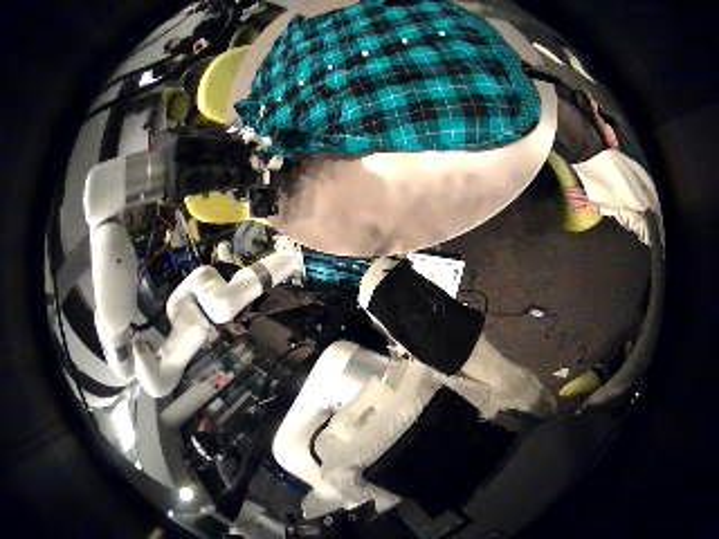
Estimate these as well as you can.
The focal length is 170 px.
### Does the gap between the lens and point (434, 120) exceed 80 mm?
A. No
B. Yes
B

### Please report how much more distance separates the camera from point (286, 313) than from point (423, 218).
A. 350 mm
B. 578 mm
C. 212 mm
D. 955 mm
C

### camera to point (353, 227) distance pls
A. 576 mm
B. 358 mm
C. 138 mm
D. 222 mm
B

### Estimate the distance between the camera and point (356, 169).
A. 189 mm
B. 301 mm
B

### Depth-wise, point (446, 142) or point (302, 158): which comes first?
A. point (302, 158)
B. point (446, 142)
B

